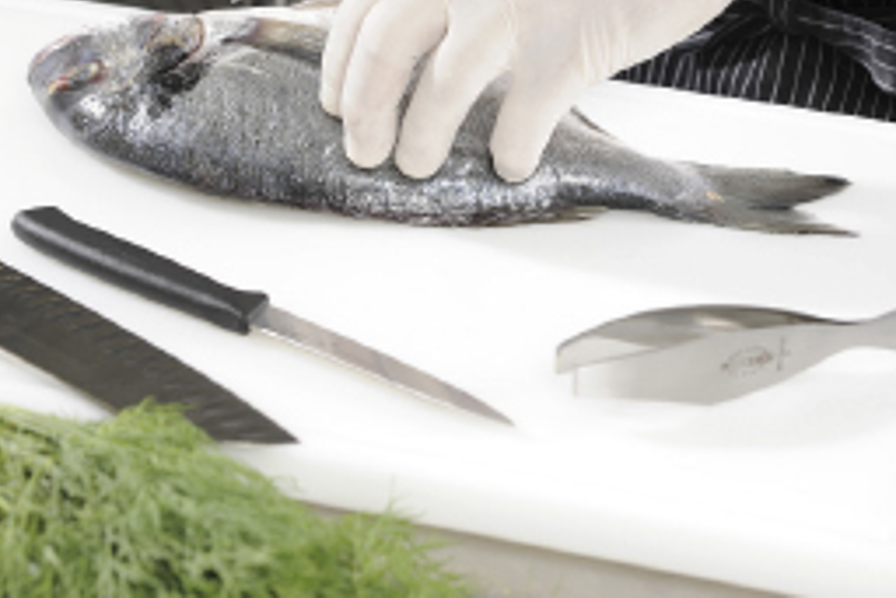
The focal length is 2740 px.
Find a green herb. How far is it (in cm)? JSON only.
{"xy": [71, 515], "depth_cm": 85.3}
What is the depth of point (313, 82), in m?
1.074
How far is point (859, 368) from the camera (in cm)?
97.0
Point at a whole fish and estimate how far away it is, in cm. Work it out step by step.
Location: (302, 162)
Edge pixels: (29, 78), (841, 232)
Size in pixels = sqrt((841 - 29)^2 + (232 - 78)^2) = 826 px
True size ≈ 32.2 cm
Depth = focal length * true size / size in pixels = 2740 * 32.2 / 826 = 106.8 cm
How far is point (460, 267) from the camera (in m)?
1.032
